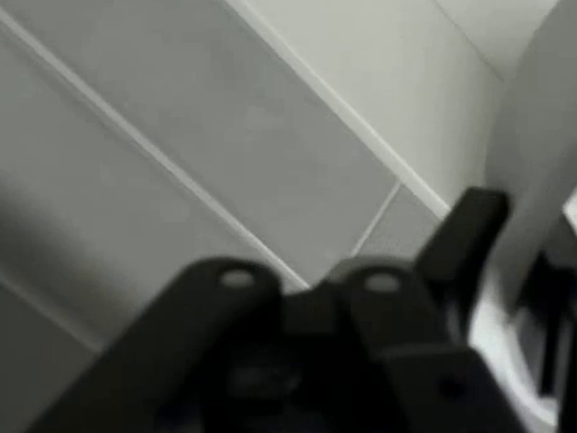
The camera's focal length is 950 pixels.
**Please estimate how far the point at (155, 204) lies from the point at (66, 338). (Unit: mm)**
About 89 mm.

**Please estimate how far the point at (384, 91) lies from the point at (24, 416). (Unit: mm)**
About 296 mm.

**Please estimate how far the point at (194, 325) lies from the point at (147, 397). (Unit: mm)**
About 16 mm.

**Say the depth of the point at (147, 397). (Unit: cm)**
Close to 10 cm.

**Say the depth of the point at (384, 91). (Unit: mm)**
About 624 mm.

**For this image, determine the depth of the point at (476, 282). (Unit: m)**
0.14 m from the camera.

